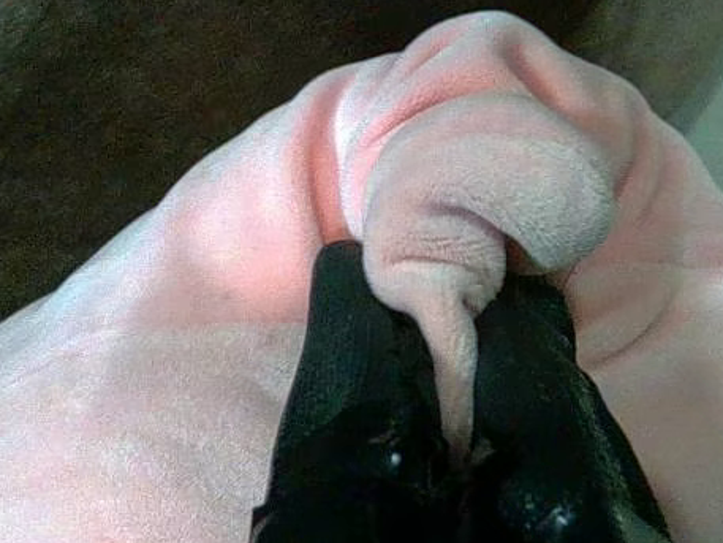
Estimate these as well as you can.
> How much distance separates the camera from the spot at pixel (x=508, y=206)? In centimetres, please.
6.1 centimetres
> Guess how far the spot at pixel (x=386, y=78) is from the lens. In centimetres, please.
9.9 centimetres
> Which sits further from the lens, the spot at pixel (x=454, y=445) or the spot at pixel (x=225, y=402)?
The spot at pixel (x=225, y=402)
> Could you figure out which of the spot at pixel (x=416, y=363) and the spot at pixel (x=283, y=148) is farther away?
The spot at pixel (x=283, y=148)
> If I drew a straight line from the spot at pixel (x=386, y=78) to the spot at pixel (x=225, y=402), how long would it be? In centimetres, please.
5.6 centimetres
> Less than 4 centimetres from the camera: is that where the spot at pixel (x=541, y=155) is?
No
